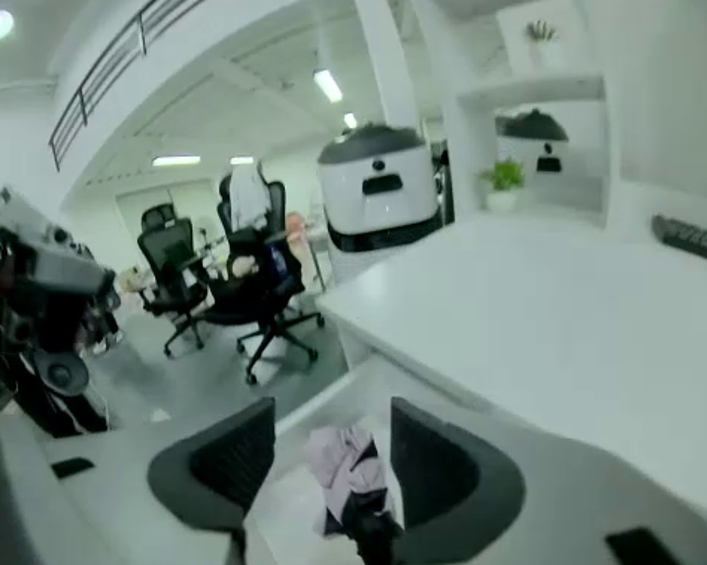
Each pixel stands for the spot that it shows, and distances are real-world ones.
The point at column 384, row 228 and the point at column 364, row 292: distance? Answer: 72.3 centimeters
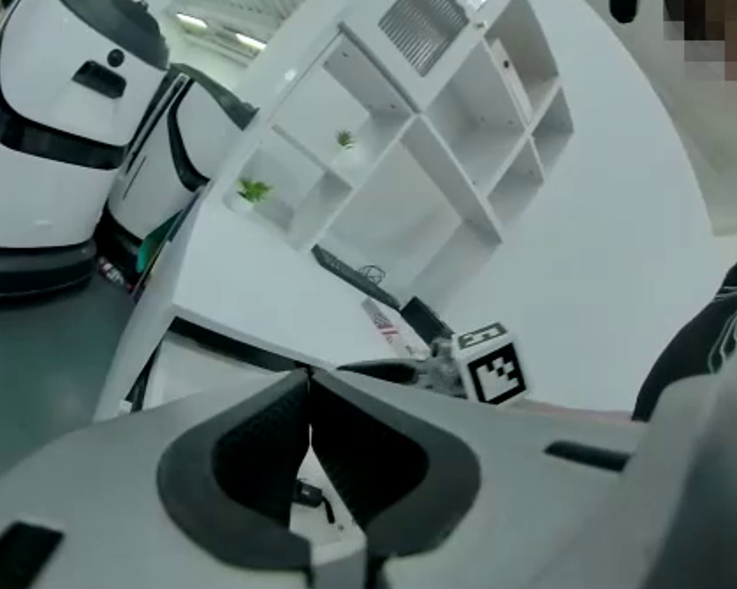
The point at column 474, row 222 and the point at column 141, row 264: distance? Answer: 145.7 centimeters
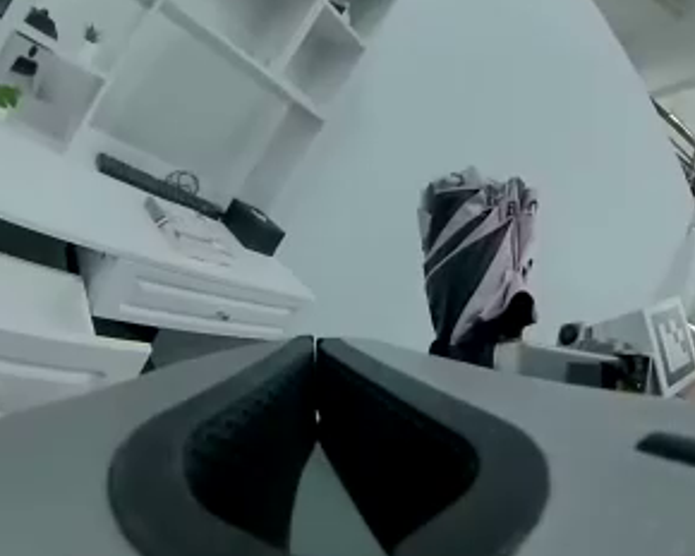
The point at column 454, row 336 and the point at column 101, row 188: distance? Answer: 88.3 centimeters
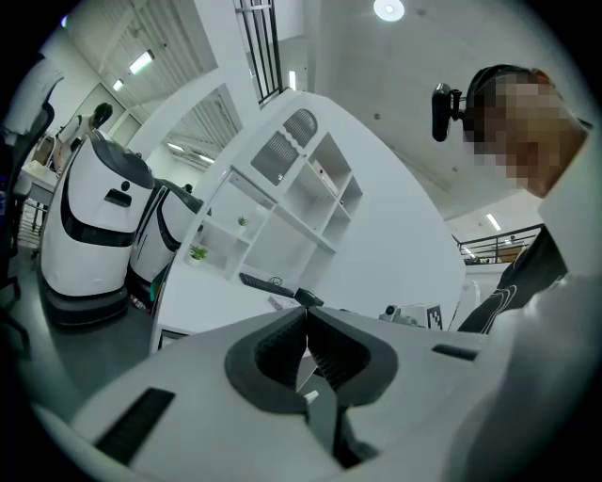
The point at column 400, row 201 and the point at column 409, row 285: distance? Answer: 93.2 centimeters
